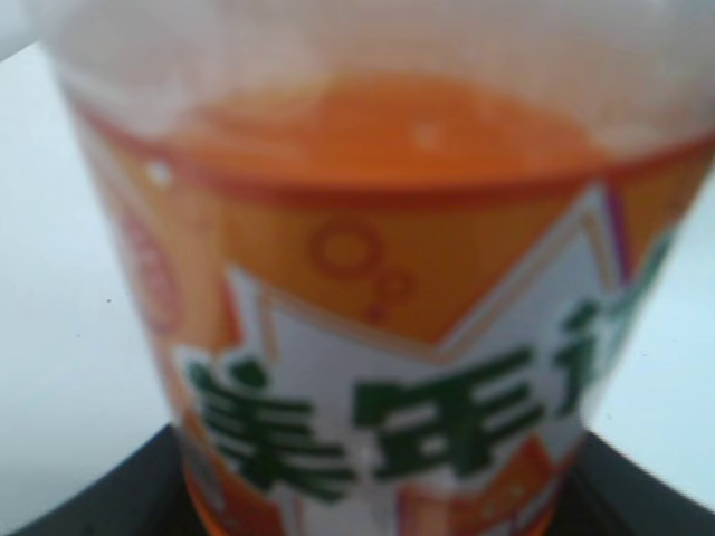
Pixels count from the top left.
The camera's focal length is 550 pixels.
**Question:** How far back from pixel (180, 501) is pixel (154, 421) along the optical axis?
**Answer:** About 4.5 in

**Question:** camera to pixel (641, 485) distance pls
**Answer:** About 3.0 in

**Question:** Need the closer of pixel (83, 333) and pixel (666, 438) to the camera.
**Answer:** Pixel (666, 438)

